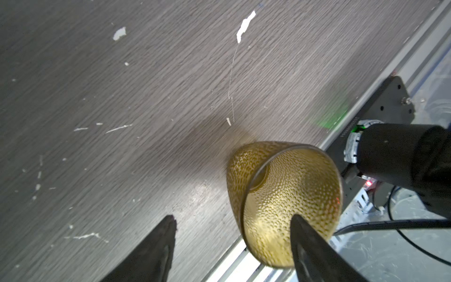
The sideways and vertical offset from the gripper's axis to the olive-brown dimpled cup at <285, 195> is 0.05 m to the right and 0.02 m down.
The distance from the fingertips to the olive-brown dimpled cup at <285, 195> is 0.07 m.
